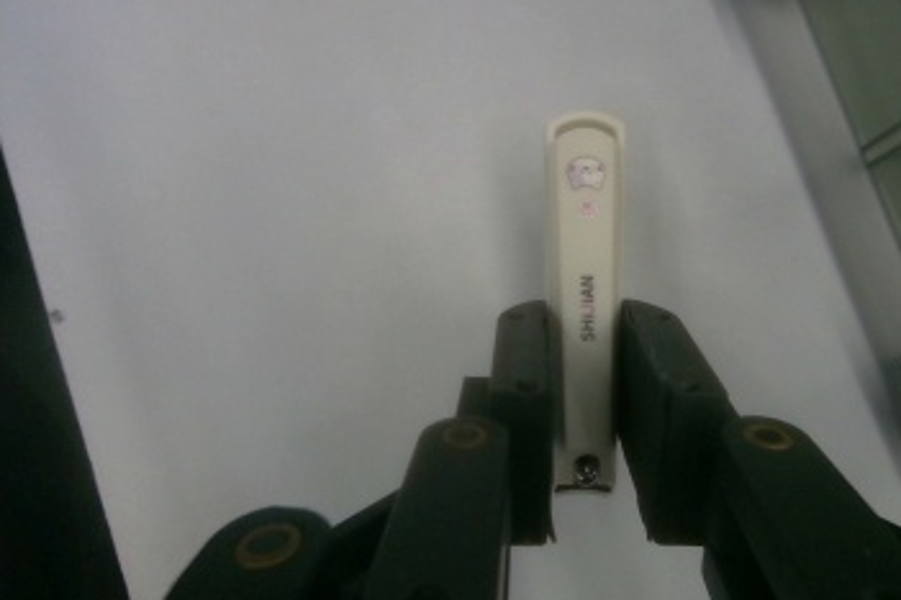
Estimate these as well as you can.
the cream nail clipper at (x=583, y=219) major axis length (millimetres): 59
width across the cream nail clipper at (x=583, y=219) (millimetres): 11
